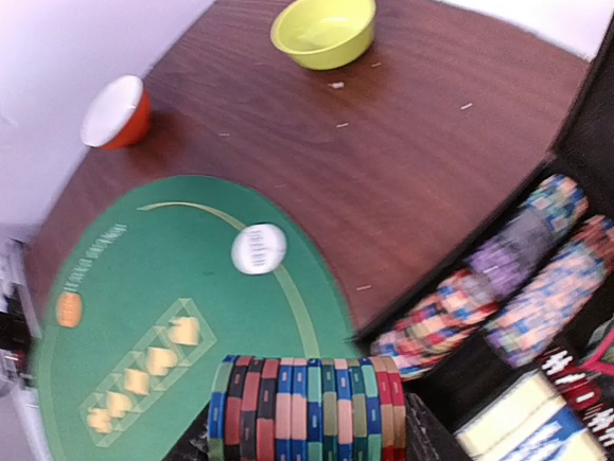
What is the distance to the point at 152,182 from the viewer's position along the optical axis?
0.423m

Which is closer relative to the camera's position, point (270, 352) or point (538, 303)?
point (538, 303)

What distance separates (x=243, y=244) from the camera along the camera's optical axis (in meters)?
0.337

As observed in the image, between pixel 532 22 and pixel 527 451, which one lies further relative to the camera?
pixel 532 22

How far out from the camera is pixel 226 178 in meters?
0.378

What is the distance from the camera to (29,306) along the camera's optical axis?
468 millimetres

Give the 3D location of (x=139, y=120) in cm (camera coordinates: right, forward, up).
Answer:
(-22.7, 43.6, 14.8)

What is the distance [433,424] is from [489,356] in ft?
0.602

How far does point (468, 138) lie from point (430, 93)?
63mm

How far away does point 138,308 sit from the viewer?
36.6 centimetres

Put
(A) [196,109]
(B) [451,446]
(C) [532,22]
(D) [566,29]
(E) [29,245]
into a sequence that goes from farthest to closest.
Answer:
1. (E) [29,245]
2. (A) [196,109]
3. (C) [532,22]
4. (D) [566,29]
5. (B) [451,446]

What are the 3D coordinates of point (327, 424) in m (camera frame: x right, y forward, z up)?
(0.005, 0.074, -0.044)

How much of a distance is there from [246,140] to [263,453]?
0.353m

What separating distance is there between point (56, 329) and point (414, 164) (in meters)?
0.506

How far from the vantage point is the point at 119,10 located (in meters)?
0.482

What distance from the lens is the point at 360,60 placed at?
0.364m

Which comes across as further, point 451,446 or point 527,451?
point 527,451

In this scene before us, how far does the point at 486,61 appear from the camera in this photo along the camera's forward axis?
0.307m

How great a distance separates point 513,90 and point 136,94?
1.467 ft

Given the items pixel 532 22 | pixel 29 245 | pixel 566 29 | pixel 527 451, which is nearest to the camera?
pixel 527 451

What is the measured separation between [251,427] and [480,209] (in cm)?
25.6

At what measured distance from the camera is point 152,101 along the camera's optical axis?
0.492 metres

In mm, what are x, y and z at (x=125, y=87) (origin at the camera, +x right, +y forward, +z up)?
(-266, 454, 208)
